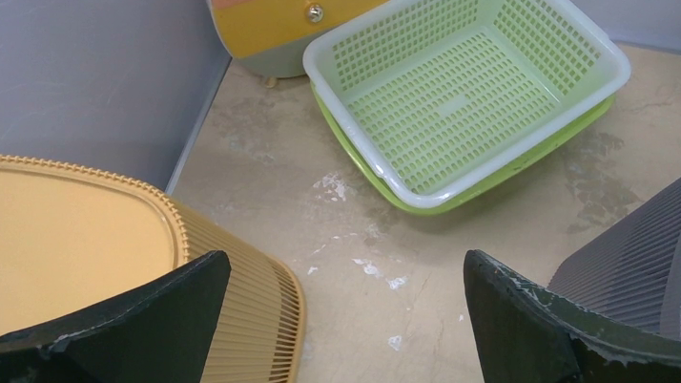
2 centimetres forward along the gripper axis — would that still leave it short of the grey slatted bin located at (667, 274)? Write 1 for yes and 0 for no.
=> 1
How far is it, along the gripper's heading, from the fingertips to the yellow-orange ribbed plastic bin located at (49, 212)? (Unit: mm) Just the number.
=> 64
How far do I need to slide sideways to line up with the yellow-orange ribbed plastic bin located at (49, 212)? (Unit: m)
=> left by 0.174
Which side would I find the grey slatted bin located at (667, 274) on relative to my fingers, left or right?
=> right
